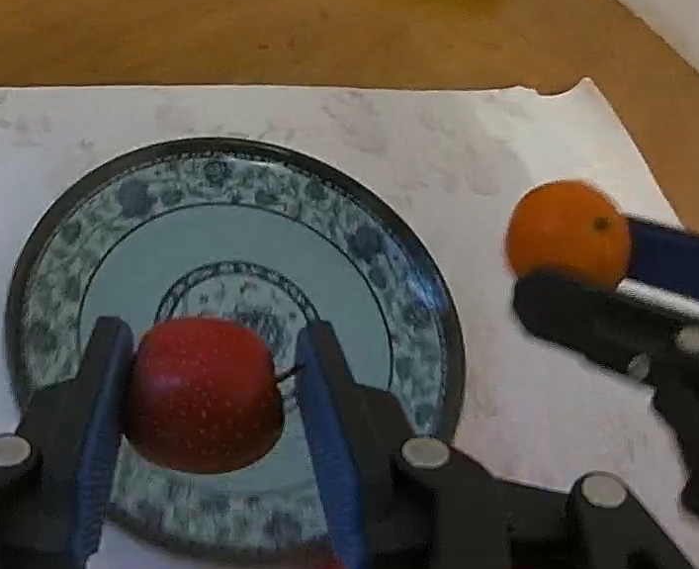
Input: Which one is more in the foreground, pixel (140,365) or the plate seen at (46,257)?
[a] the plate seen at (46,257)
[b] pixel (140,365)
Output: [b] pixel (140,365)
Input: Estimate depth: pixel (401,564).
[a] 7.8 centimeters
[b] 16.5 centimeters
Output: [a] 7.8 centimeters
Input: For this image, is pixel (46,42) less than 22 centimeters away from the camera?
[a] No
[b] Yes
Output: [a] No
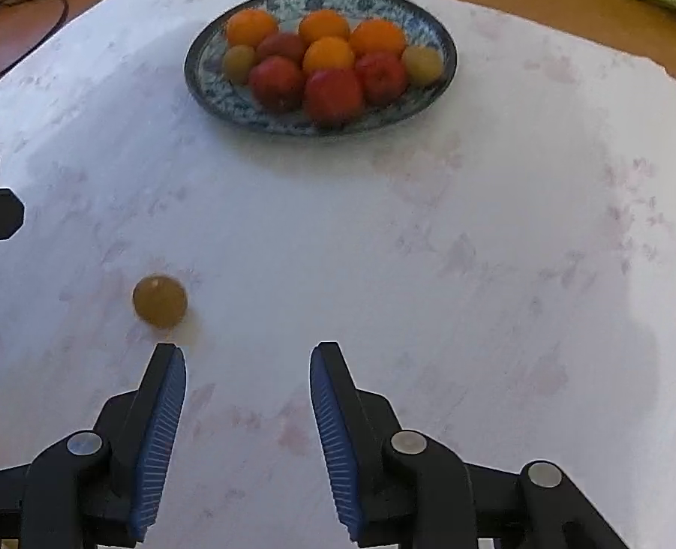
Input: Which one is more in the foreground, pixel (216,304) or pixel (561,90)?
[a] pixel (216,304)
[b] pixel (561,90)
Output: [a] pixel (216,304)
Input: Estimate depth: the blue-patterned plate seen at (205,76).
[a] 13.6 centimeters
[b] 6.8 centimeters
[c] 26.9 centimeters
[d] 53.4 centimeters
Output: [c] 26.9 centimeters
Input: For this image, is the loose small brown fruit seen at (160,302) less than 11 centimeters away from the camera?
[a] Yes
[b] No
Output: [b] No
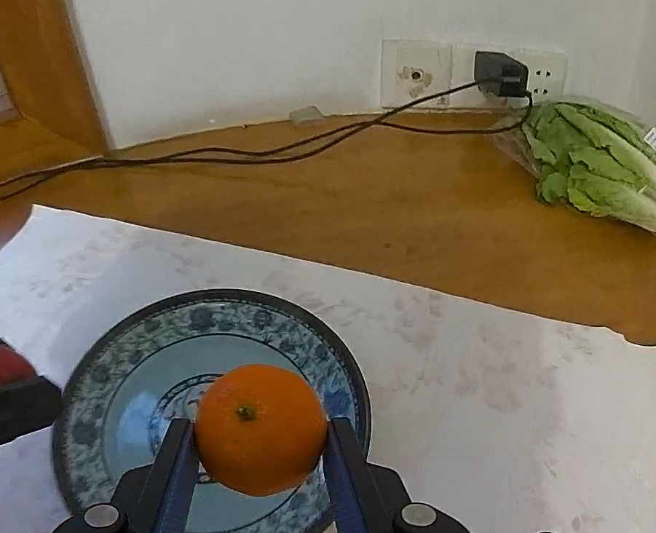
Input: Which one is more in the foreground, pixel (530,306) or the lettuce bag seen at (612,170)?
[a] pixel (530,306)
[b] the lettuce bag seen at (612,170)
Output: [a] pixel (530,306)
Input: Estimate depth: pixel (158,504).
[a] 10.5 centimeters
[b] 7.4 centimeters
Output: [b] 7.4 centimeters
Input: For this image, is pixel (143,6) less than 81 centimeters away from the camera?
[a] No
[b] Yes
Output: [b] Yes
